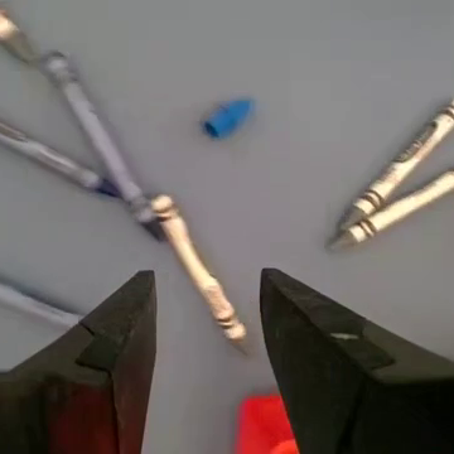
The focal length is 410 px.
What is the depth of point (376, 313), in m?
0.218
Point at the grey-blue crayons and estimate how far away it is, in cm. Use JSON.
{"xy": [5, 126], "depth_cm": 16.7}
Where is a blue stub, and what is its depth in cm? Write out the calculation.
Position in the image: (228, 119)
Opposite edges: (207, 134), (250, 99)
Span in the image = √((250 − 207)² + (134 − 99)²) = 55 px
Actual span ≈ 2.6 cm
Distance from the camera = focal length × actual span / span in the image = 410 × 2.6 / 55 = 19.4 cm
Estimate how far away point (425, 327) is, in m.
0.225
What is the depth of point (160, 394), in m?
0.199
